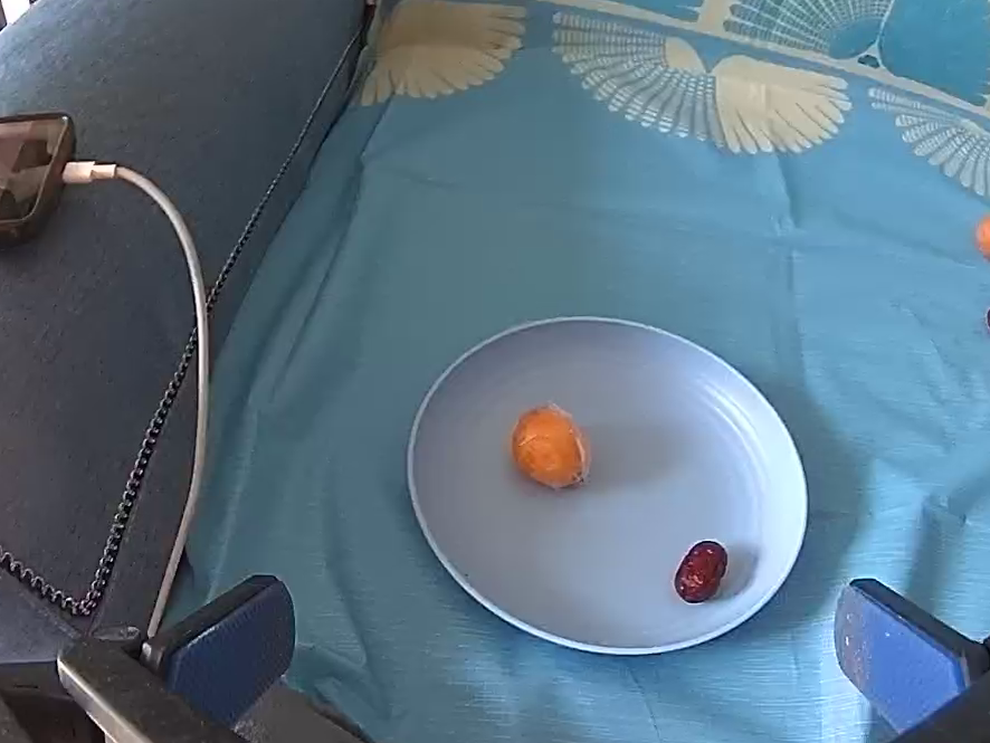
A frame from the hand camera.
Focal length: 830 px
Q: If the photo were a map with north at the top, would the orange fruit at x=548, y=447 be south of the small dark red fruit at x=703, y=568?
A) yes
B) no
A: B)
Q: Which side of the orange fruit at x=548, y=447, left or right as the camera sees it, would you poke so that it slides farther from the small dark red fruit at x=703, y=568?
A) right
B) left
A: A)
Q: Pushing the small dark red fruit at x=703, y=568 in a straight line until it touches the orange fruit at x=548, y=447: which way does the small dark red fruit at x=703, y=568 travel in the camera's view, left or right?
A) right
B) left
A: B)
